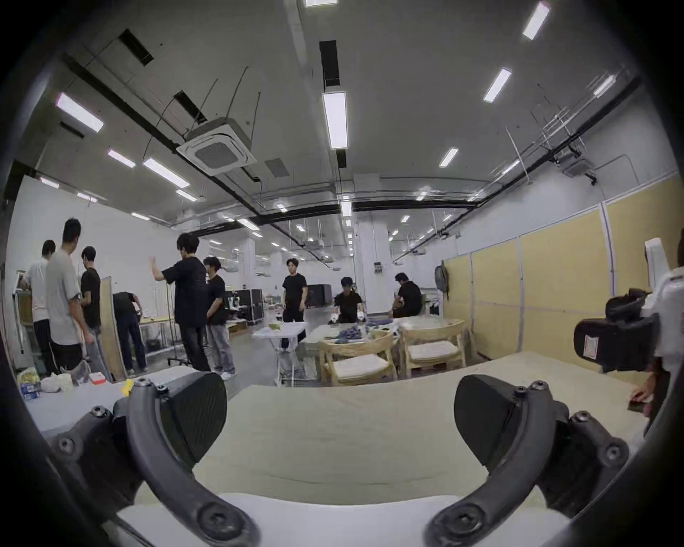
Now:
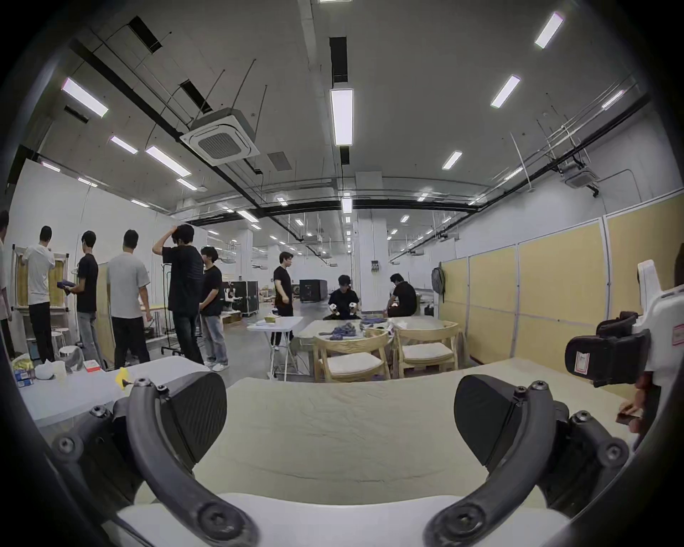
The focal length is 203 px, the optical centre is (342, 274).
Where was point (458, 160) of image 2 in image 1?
[454, 157]
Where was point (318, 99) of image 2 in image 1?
[311, 104]
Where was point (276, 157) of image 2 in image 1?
[273, 164]
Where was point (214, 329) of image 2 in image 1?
[221, 338]
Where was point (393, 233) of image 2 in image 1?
[394, 234]
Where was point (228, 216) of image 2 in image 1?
[229, 225]
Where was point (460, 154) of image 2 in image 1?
[456, 151]
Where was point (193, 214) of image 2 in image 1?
[193, 224]
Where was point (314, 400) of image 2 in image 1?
[320, 404]
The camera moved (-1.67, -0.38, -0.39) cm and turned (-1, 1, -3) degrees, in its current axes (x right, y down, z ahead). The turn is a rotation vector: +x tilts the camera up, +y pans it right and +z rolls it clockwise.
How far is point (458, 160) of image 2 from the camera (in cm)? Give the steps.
Match in image 1: (454, 157)
Lens distortion: too large to triangulate
Depth by eye: about 576.2 cm
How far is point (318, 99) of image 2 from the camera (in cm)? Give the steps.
Match in image 1: (311, 104)
Lens distortion: too large to triangulate
Depth by eye: about 348.3 cm
